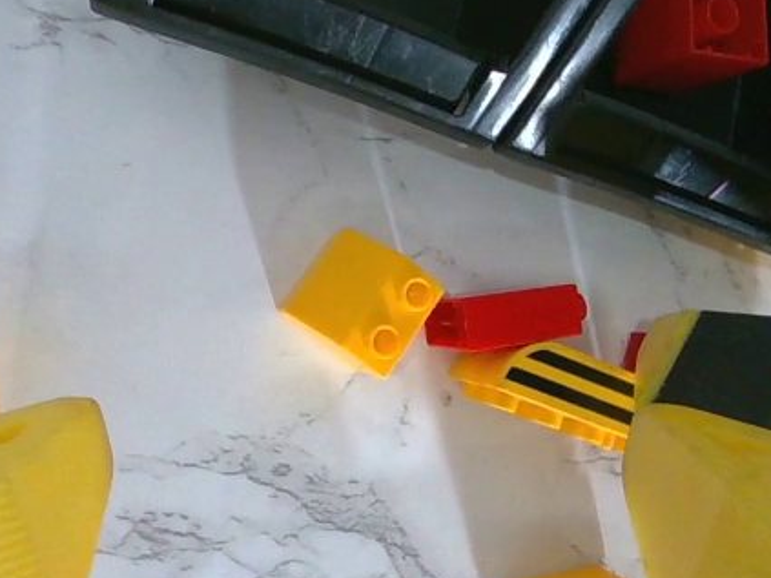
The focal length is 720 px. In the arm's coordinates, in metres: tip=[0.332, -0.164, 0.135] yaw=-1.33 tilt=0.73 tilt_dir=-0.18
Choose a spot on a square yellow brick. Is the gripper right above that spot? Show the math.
Square yellow brick: at (363, 299)
Where the gripper would land: (225, 370)
Offset right in the image ~ 0.033 m
Offset up in the image ~ 0.021 m
Image right, in the arm's axes = (cos(yaw), sin(yaw)) = (cos(-1.33), sin(-1.33)) = (0.238, -0.971)
Image up, in the arm's axes = (-sin(yaw), cos(yaw)) = (0.971, 0.238)
Move = offset right * image right + offset up * image up = 0.033 * (0.238, -0.971) + 0.021 * (0.971, 0.238) = (0.028, -0.027) m
Goal = tip + move = (0.332, -0.164) + (0.028, -0.027) = (0.360, -0.191) m
Length of the move = sqrt(0.028**2 + (-0.027)**2) = 0.039 m
Lined up (within 0.02 m)? 0.039 >= 0.02, so no
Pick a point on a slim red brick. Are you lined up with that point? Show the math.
Slim red brick: at (505, 318)
Where the gripper would land: (225, 370)
Offset right in the image ~ 0.075 m
Offset up in the image ~ 0.017 m
Image right, in the arm's axes = (cos(yaw), sin(yaw)) = (cos(-1.33), sin(-1.33)) = (0.238, -0.971)
Image up, in the arm's axes = (-sin(yaw), cos(yaw)) = (0.971, 0.238)
Move = offset right * image right + offset up * image up = 0.075 * (0.238, -0.971) + 0.017 * (0.971, 0.238) = (0.034, -0.069) m
Goal = tip + move = (0.332, -0.164) + (0.034, -0.069) = (0.366, -0.233) m
Length of the move = sqrt(0.034**2 + (-0.069)**2) = 0.077 m
Lined up (within 0.02 m)? 0.077 >= 0.02, so no
